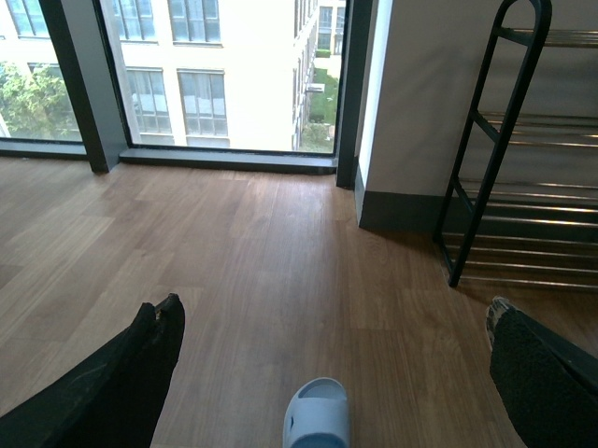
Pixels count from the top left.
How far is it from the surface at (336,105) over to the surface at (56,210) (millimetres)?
1002 millimeters
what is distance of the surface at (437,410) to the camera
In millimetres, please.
594 millimeters
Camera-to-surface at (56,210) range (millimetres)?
1123 millimeters
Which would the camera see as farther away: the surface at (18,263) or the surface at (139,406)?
the surface at (18,263)
